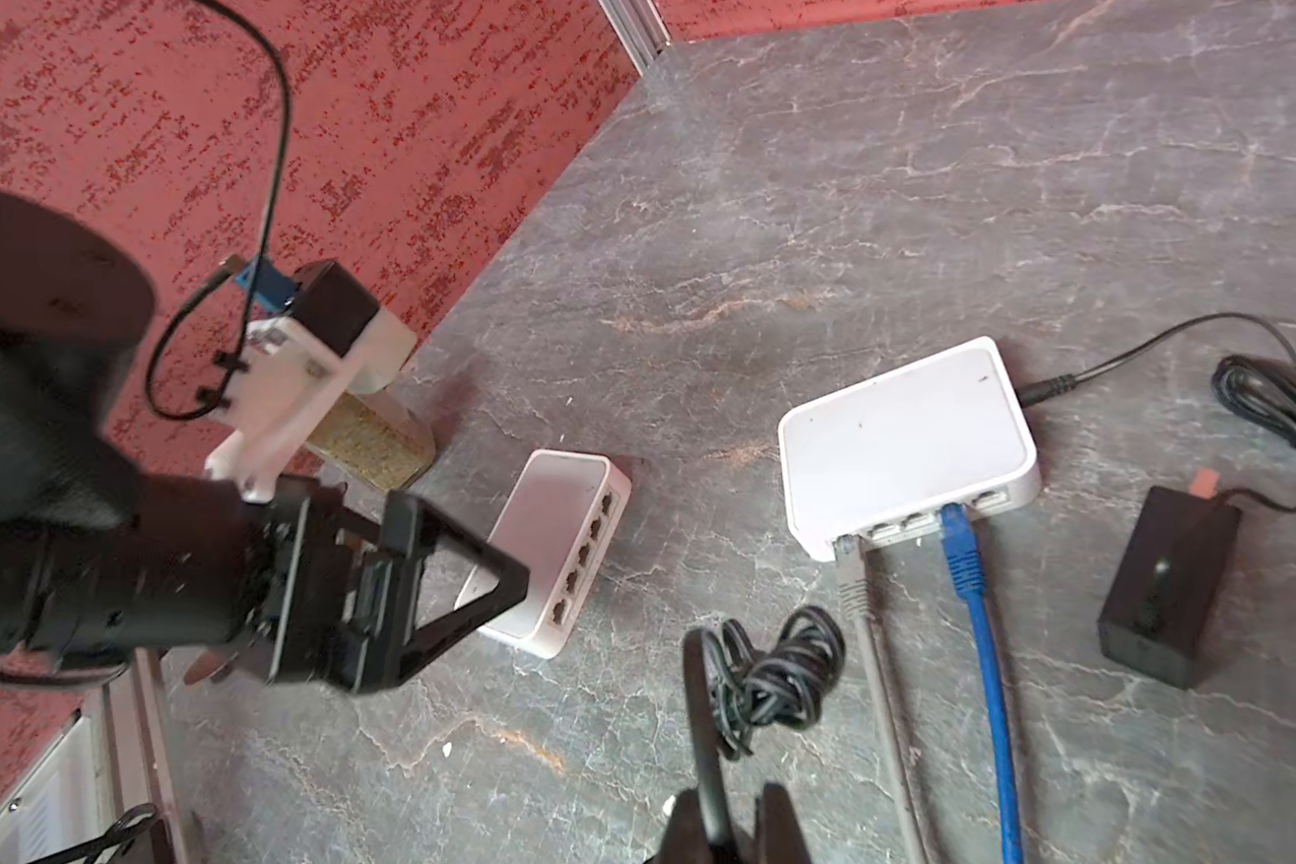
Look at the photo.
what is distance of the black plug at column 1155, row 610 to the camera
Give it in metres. 0.198 metres
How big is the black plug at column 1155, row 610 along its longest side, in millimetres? 55 millimetres
